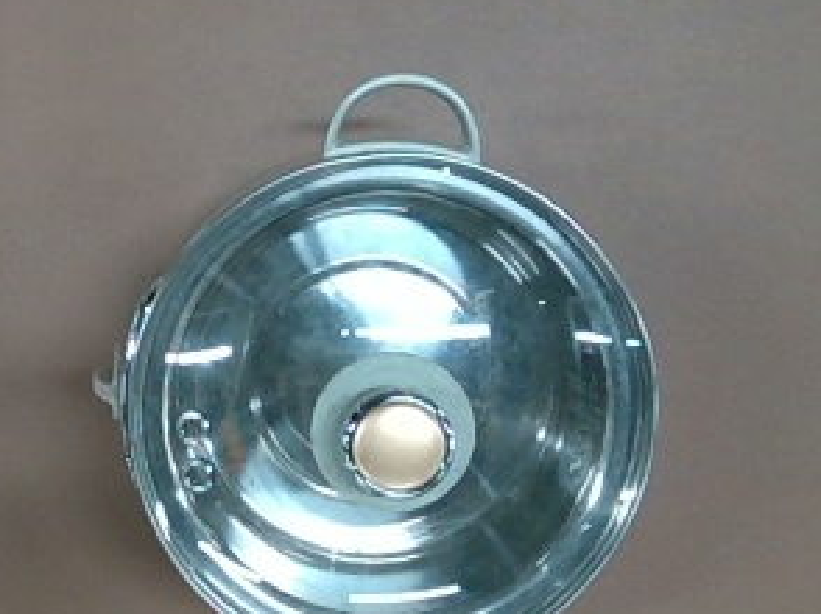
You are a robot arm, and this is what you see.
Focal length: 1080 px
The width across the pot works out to 0.248 m.
